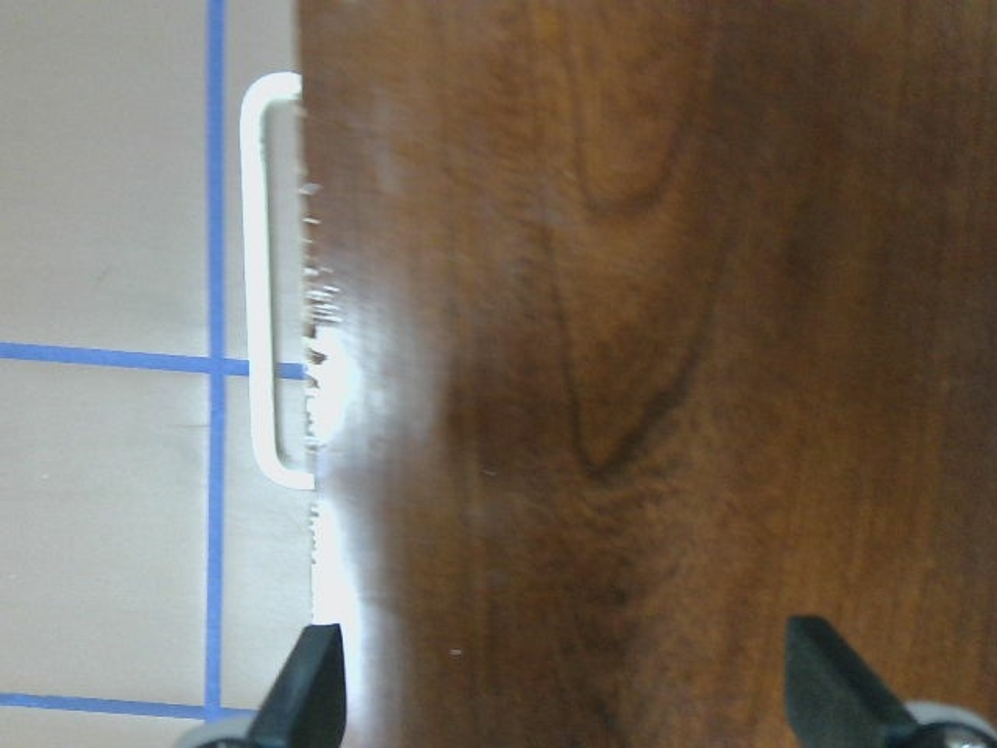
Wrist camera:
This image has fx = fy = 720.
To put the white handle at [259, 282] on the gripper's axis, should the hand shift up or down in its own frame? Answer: It's up.
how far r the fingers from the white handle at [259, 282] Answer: 35.6 centimetres in a straight line.
